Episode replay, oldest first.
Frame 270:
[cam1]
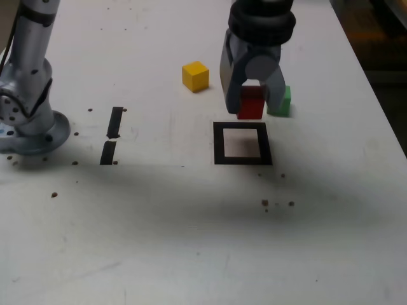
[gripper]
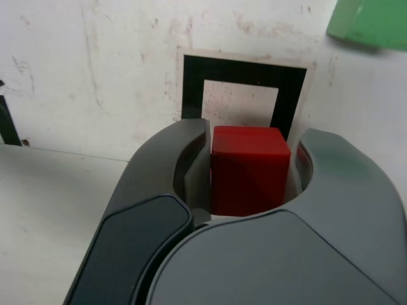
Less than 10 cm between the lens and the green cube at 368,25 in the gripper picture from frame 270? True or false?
False.

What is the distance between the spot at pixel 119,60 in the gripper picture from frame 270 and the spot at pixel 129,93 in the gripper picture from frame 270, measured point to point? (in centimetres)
2.8

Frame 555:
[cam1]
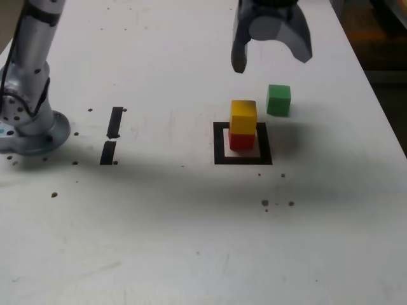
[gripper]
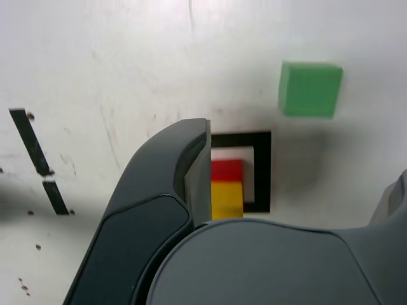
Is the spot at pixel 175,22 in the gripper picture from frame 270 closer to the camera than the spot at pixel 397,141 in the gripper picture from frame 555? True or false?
True.

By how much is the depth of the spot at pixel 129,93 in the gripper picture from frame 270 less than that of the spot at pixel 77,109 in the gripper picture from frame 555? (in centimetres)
5.4

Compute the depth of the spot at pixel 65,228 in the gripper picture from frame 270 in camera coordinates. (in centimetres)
32.7

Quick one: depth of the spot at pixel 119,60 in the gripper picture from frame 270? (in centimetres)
20.3

